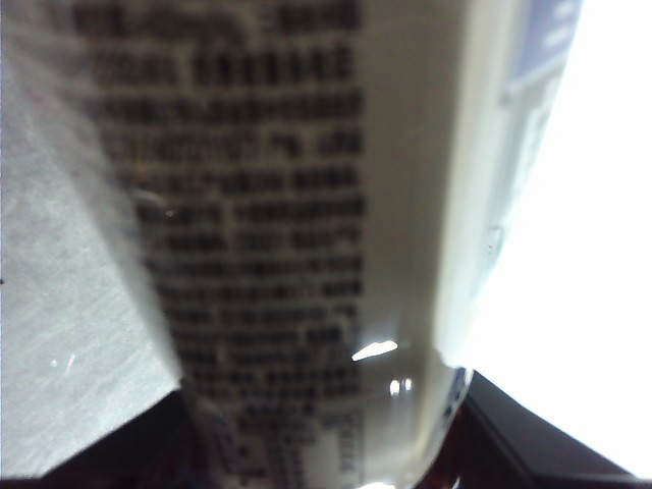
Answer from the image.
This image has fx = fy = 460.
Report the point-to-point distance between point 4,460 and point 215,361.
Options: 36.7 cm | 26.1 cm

36.7 cm

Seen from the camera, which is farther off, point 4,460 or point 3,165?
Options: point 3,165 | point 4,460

point 4,460

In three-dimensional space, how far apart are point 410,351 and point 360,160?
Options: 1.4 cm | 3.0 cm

3.0 cm

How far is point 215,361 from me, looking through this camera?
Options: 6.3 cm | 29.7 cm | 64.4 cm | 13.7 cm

6.3 cm

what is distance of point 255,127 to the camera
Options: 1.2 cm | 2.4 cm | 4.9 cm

4.9 cm

